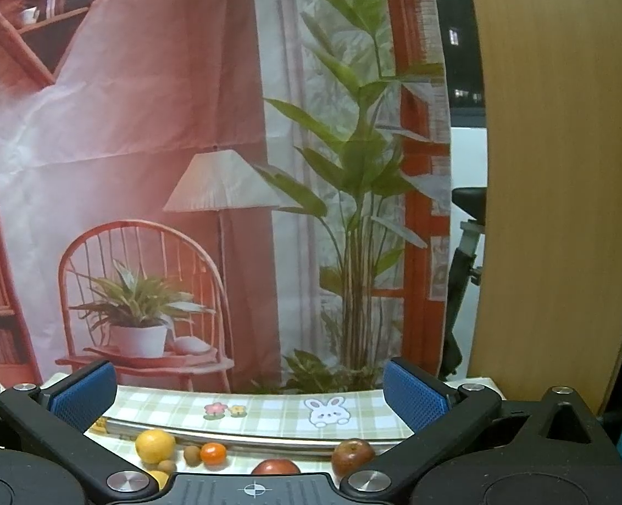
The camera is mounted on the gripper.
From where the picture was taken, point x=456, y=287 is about 45.2 inches away.
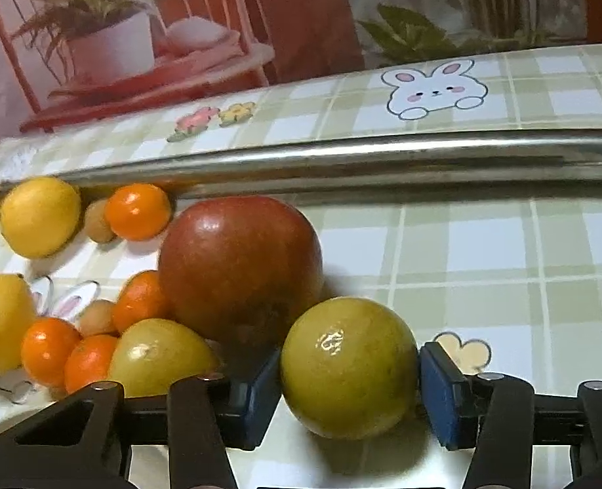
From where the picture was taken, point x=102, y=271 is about 11.7 inches away.
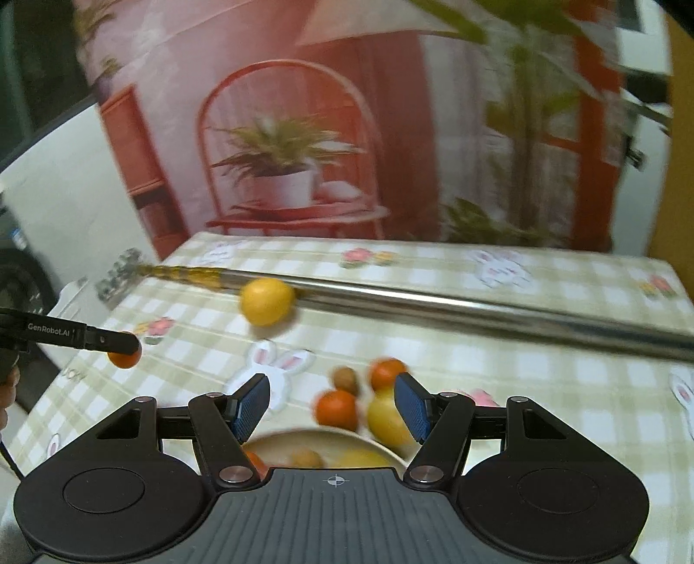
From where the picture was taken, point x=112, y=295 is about 22.8 inches away.
